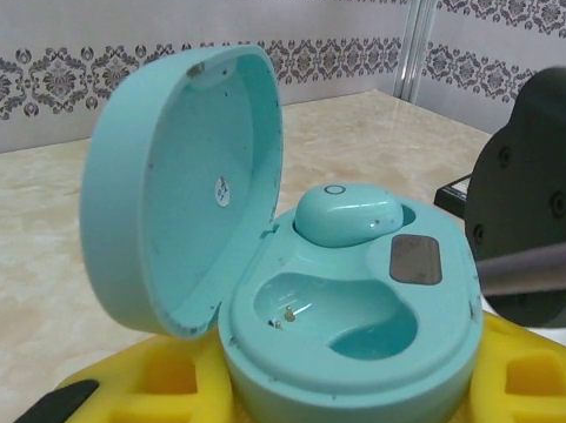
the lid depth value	74 mm
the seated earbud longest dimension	21 mm
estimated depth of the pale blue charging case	74 mm
